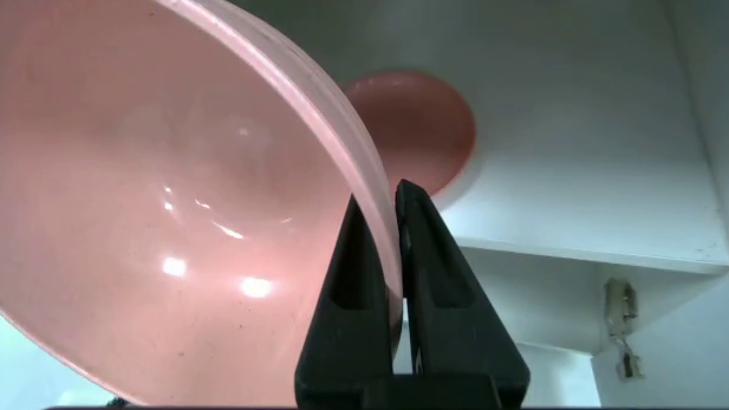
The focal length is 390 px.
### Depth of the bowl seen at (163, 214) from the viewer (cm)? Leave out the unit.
15.7

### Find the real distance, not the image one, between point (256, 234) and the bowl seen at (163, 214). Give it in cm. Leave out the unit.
3.9

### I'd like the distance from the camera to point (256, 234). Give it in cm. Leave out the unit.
15.7

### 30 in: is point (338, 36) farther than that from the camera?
no

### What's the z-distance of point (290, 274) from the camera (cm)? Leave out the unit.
15.2

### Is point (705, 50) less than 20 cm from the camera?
no

